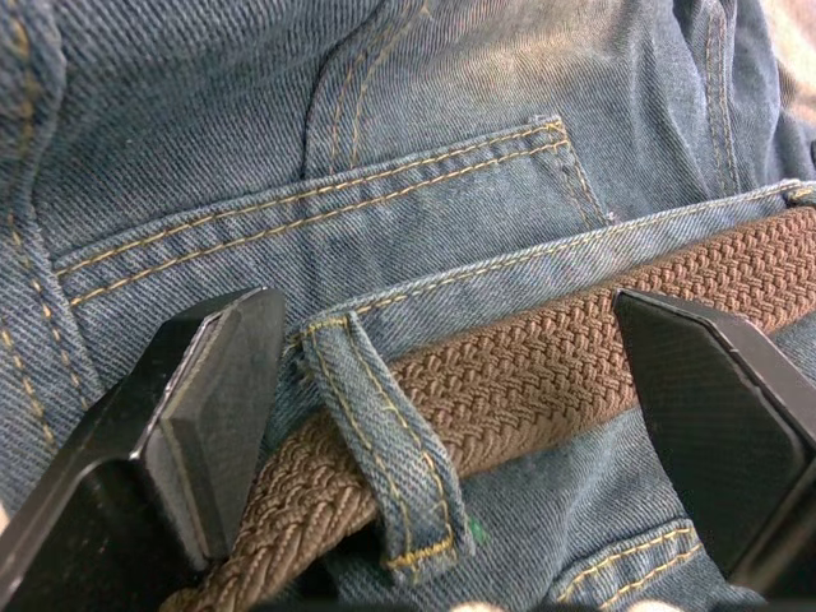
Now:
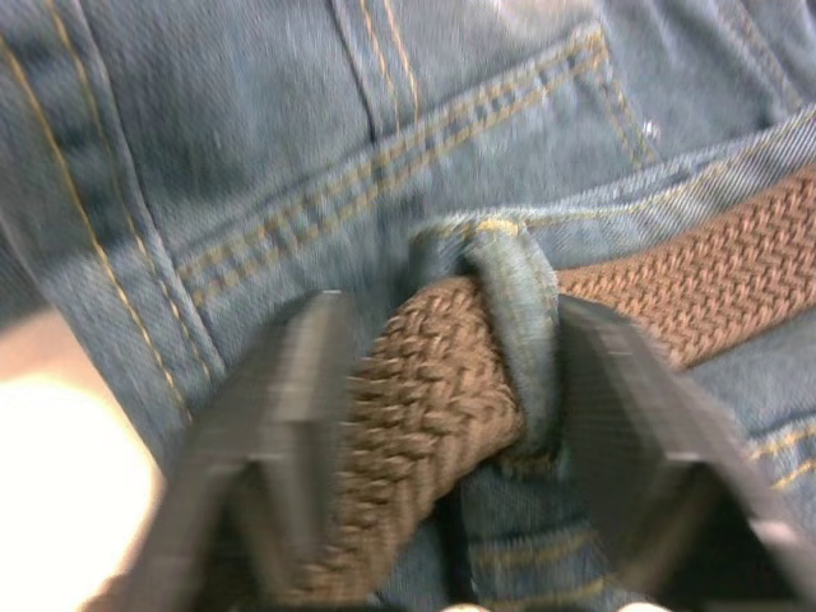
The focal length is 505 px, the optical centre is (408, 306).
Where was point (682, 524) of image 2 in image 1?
out of view
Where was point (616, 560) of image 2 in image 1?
out of view
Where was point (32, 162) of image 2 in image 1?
out of view
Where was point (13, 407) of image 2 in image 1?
out of view
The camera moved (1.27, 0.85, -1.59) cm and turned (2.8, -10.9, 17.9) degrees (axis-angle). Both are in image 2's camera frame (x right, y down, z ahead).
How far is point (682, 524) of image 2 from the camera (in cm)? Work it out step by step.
In image 1: out of view, so can't triangulate
Depth by eye ~ 6.1 cm
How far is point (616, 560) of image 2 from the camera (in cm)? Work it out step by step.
In image 1: out of view, so can't triangulate
Depth by eye ~ 6.7 cm
